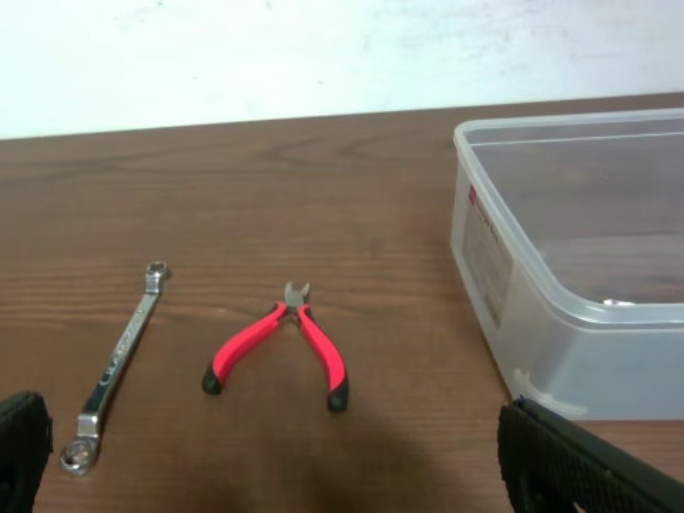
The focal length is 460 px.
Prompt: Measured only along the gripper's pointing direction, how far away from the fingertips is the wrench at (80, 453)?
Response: 11.0 centimeters

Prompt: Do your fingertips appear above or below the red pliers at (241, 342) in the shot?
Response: below

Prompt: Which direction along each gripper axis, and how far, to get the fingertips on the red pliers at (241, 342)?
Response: left 2.1 centimeters, down 10.7 centimeters, forward 17.2 centimeters

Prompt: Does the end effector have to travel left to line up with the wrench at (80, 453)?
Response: yes

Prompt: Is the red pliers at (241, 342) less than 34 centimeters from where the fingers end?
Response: yes

